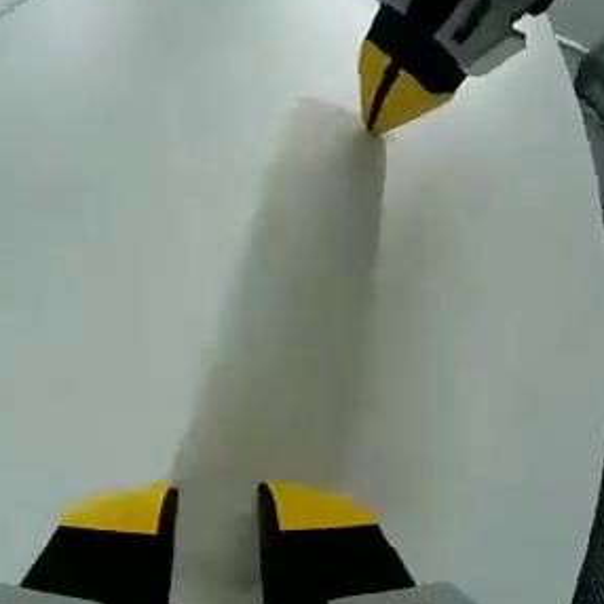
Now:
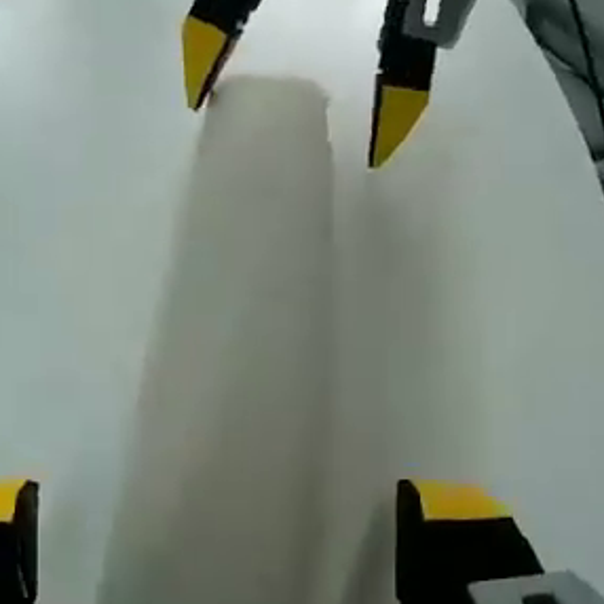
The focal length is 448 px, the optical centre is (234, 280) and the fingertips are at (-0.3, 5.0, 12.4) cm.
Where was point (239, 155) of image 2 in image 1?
[306, 176]
